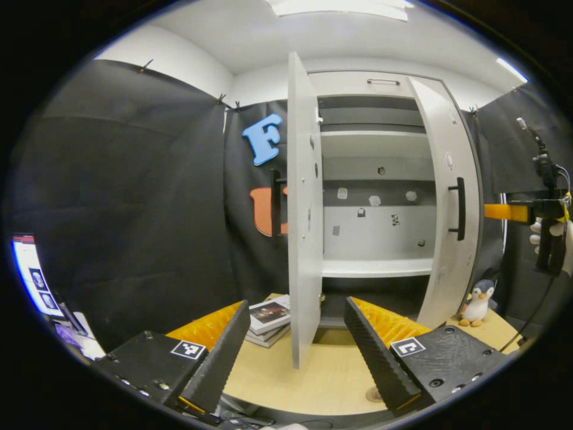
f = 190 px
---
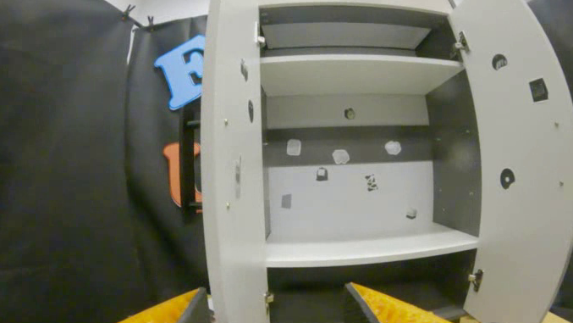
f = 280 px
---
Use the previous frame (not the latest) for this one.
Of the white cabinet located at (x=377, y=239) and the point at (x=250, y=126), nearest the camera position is the white cabinet located at (x=377, y=239).
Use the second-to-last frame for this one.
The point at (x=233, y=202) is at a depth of one hundred four centimetres.
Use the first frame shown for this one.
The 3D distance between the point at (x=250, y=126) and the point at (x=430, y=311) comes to one hundred twenty-five centimetres.
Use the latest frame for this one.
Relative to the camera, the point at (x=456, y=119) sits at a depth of fifty-six centimetres.
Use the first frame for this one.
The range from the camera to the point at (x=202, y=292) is eighty-four centimetres.
